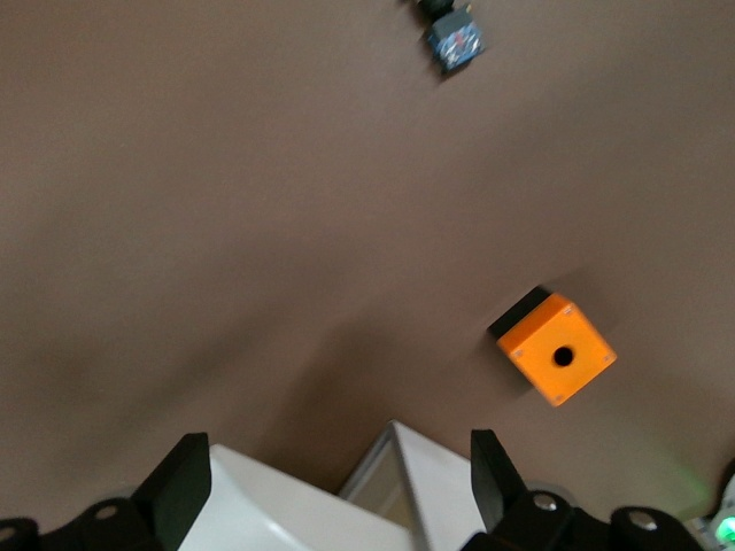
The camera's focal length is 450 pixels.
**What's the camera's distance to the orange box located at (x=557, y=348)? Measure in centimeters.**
40.7 centimeters.

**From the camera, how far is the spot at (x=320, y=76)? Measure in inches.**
15.2 inches.

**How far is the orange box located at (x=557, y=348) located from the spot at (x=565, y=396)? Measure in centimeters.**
5.1 centimeters.

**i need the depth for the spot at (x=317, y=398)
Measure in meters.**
0.468 meters.

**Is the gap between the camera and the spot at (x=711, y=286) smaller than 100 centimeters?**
Yes.

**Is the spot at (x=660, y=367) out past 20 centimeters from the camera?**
Yes.

